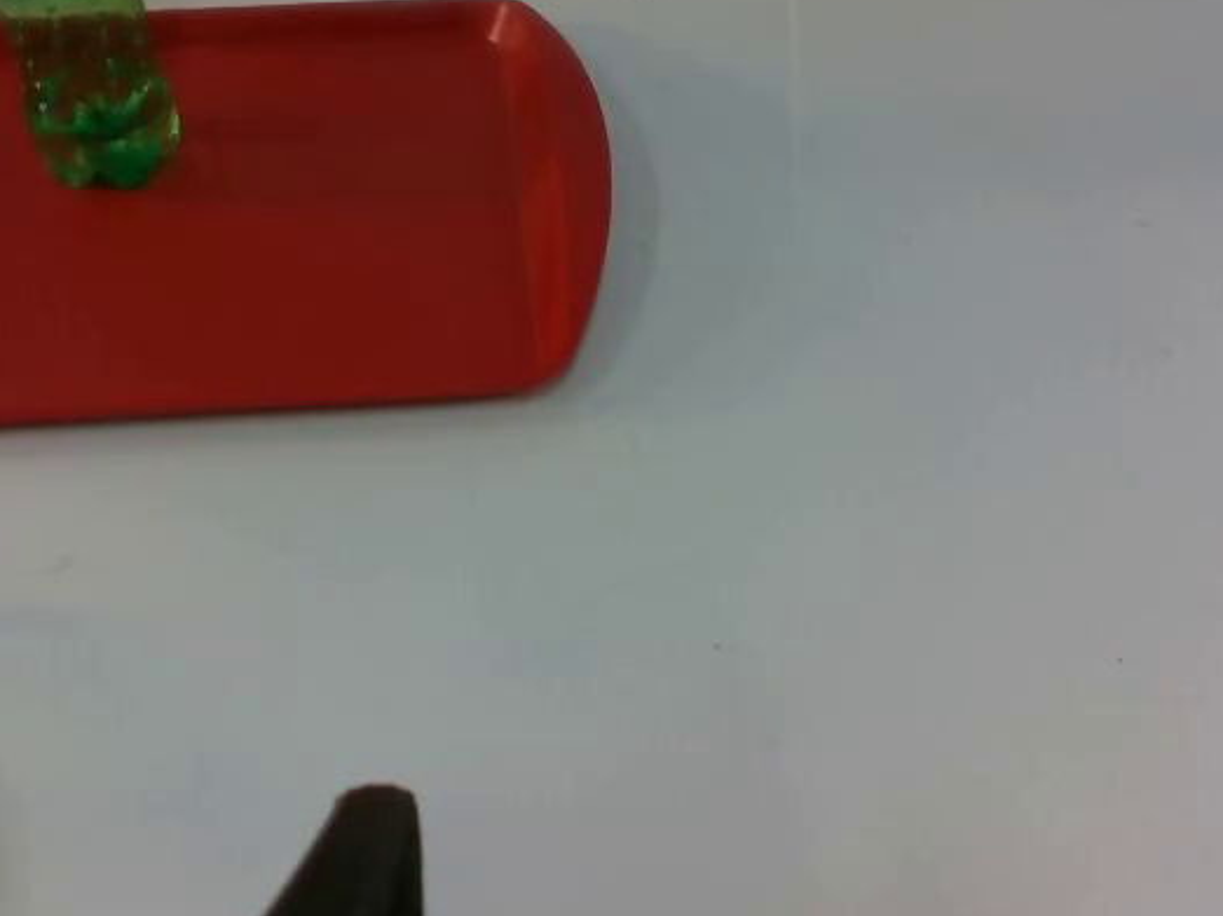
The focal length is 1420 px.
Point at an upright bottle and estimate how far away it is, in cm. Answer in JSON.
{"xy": [78, 33], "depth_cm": 56.3}
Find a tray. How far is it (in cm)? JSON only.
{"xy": [319, 242], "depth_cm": 59.1}
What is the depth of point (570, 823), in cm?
42.3
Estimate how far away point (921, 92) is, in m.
0.644
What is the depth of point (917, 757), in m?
0.433
